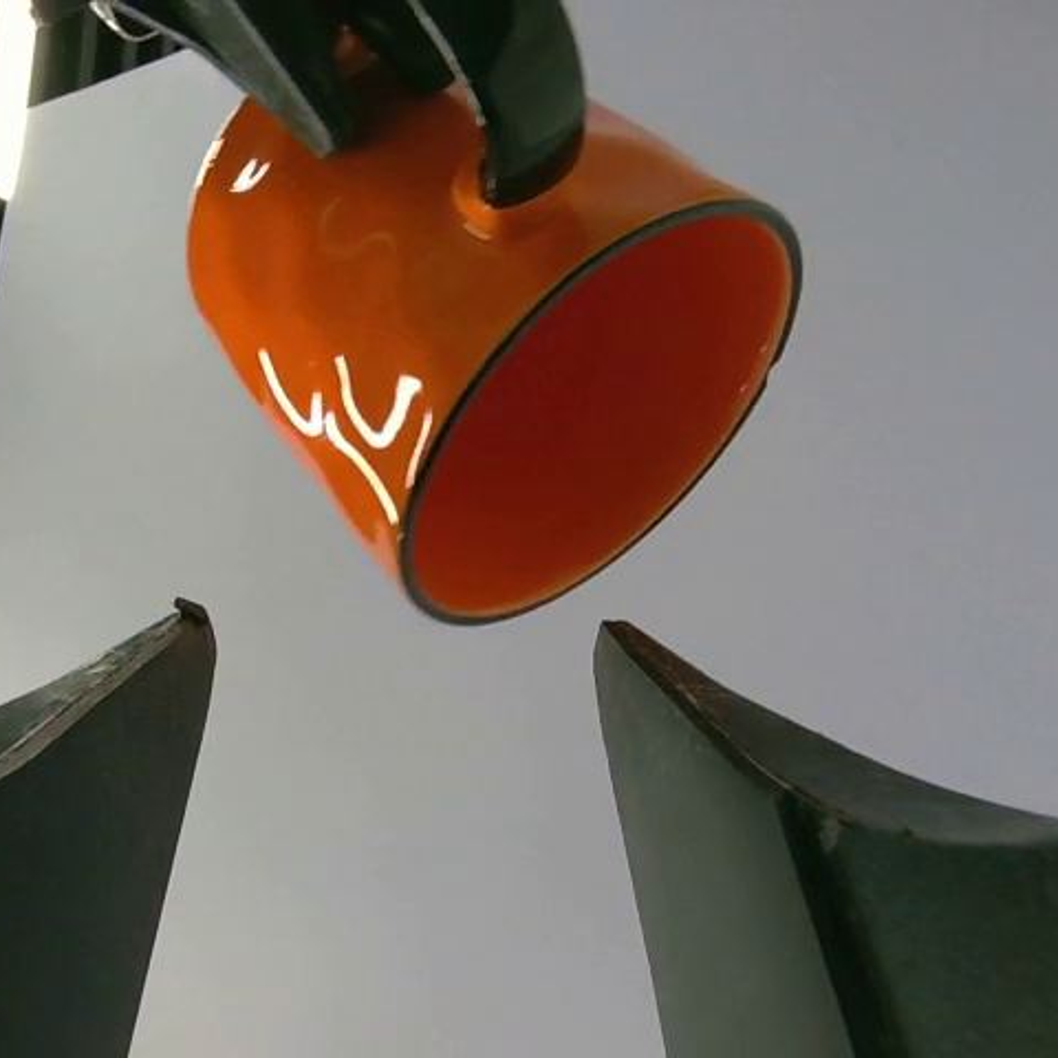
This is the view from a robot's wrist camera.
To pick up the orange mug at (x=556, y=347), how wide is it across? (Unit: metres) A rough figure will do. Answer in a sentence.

The real width of the orange mug at (x=556, y=347) is roughly 0.07 metres.

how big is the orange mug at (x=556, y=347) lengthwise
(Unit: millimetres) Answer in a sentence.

The longest measurement of the orange mug at (x=556, y=347) is around 102 millimetres.

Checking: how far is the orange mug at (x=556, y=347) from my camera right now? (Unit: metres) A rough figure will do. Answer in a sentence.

Seen from the camera, the orange mug at (x=556, y=347) lies at a depth of 0.18 metres.

